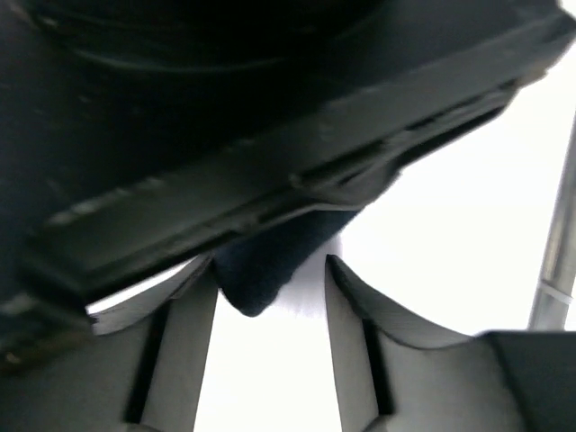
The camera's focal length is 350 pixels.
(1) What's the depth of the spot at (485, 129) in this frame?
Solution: 15.4cm
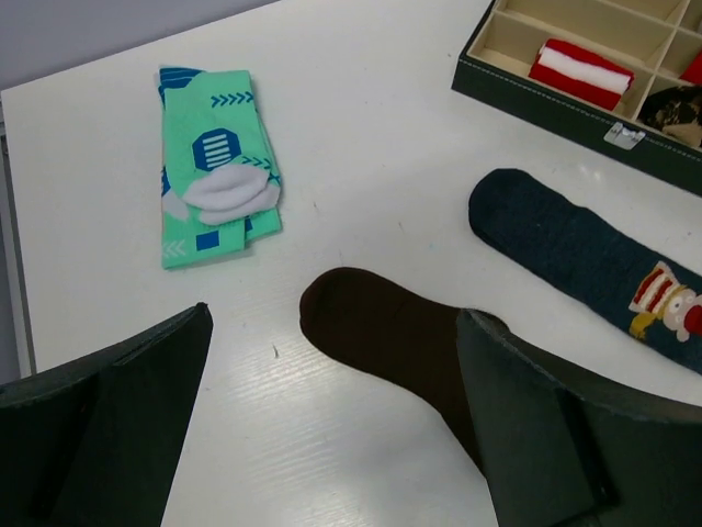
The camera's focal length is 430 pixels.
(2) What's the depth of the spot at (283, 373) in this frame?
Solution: 38.6cm
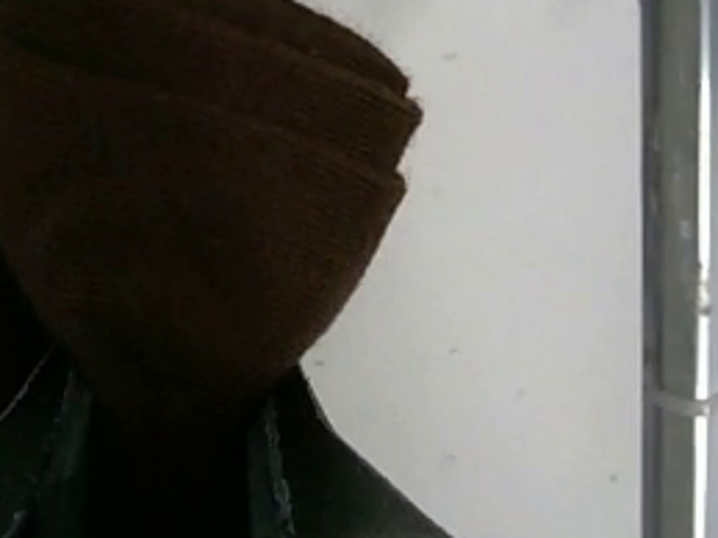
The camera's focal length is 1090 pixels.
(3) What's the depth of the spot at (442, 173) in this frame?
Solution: 19.2cm
